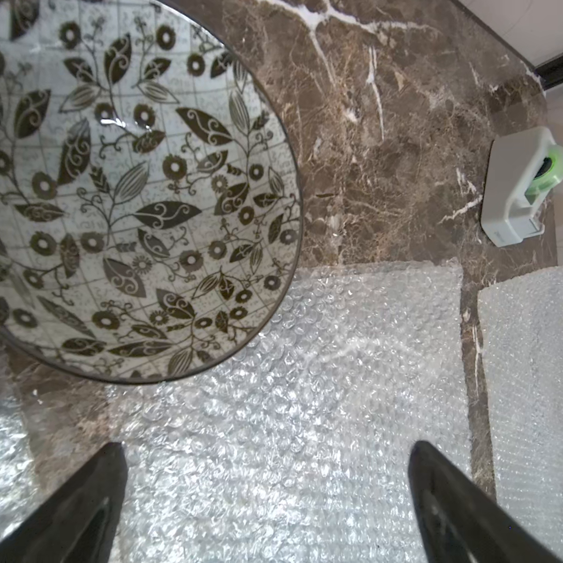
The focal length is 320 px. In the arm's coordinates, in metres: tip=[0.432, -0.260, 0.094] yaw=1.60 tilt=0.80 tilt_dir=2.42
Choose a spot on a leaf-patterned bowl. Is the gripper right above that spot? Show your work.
Leaf-patterned bowl: pixel (102, 159)
Spot straight below the gripper: (177, 401)
Offset right in the picture: about -0.040 m
Offset up in the picture: about 0.099 m
Picture right, in the arm's axes = (cos(yaw), sin(yaw)) = (cos(1.60), sin(1.60)) = (-0.029, 1.000)
Picture up, in the arm's axes = (-sin(yaw), cos(yaw)) = (-1.000, -0.029)
Move = offset right * picture right + offset up * picture up = -0.040 * (-0.029, 1.000) + 0.099 * (-1.000, -0.029) = (-0.098, -0.043) m
New position = tip + move = (0.432, -0.260) + (-0.098, -0.043) = (0.334, -0.303) m
Length of the move = sqrt((-0.098)^2 + (-0.043)^2) = 0.107 m
Lined up (within 0.02 m)? 0.107 >= 0.02, so no
